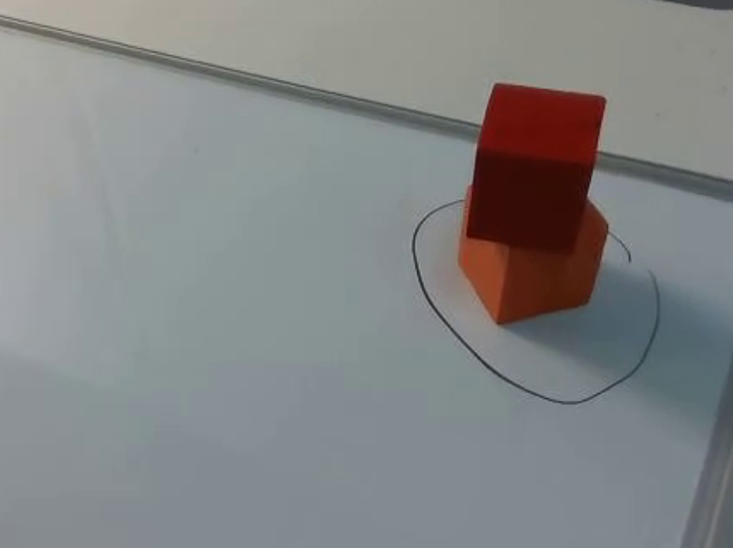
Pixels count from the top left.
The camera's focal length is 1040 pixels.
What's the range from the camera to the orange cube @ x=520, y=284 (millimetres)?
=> Close to 489 mm.
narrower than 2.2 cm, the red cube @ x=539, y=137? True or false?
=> False
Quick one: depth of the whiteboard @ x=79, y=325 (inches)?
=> The whiteboard @ x=79, y=325 sits about 20.8 in away.
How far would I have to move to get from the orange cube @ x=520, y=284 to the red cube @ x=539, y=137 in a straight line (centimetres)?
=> roughly 7.7 cm
